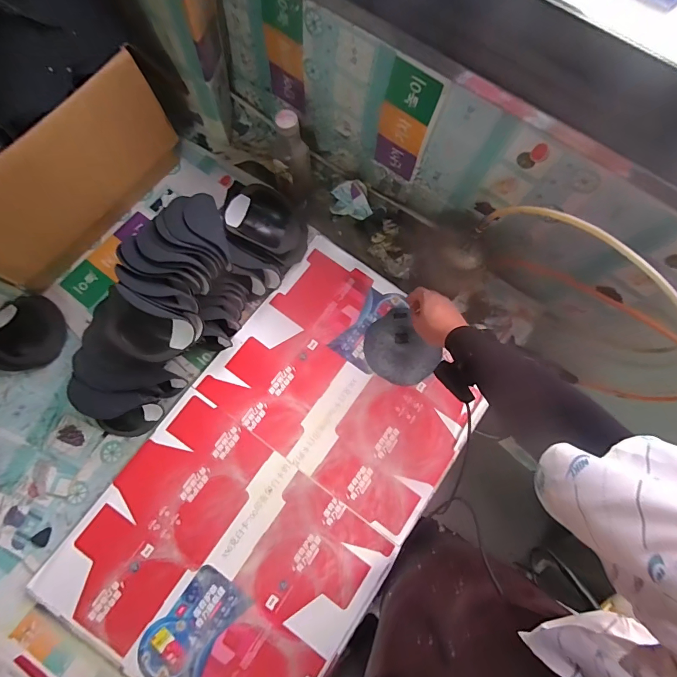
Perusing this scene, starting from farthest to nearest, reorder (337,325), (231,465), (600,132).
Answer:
(337,325)
(231,465)
(600,132)

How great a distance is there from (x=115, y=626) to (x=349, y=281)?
72.1 cm

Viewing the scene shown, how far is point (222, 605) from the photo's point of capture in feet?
2.092

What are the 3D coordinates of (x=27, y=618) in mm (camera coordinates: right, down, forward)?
(-507, 457, 630)

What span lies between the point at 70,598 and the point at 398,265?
824 millimetres

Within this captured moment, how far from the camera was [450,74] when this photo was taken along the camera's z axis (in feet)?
1.814

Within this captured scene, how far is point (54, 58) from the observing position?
1.855 feet

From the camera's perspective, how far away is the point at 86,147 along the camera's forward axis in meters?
0.663

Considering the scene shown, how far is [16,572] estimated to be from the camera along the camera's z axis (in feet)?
2.049

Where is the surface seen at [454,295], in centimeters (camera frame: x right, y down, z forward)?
(23.5, -8.8, 78.7)

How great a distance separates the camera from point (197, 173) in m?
0.866

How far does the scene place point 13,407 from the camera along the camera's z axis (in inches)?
28.43

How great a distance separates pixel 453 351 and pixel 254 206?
457 mm

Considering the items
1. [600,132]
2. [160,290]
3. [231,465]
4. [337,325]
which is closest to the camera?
[600,132]

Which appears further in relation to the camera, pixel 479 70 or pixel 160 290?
pixel 160 290

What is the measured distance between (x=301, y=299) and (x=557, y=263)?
19.25 inches

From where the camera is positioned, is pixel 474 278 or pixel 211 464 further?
pixel 474 278

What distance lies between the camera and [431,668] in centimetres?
40.2

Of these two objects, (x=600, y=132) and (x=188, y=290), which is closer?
(x=600, y=132)

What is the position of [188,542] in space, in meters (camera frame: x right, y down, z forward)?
(-0.255, 0.346, 0.657)

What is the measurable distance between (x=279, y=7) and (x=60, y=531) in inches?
37.82

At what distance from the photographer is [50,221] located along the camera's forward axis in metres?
0.677

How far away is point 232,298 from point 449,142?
0.466 m
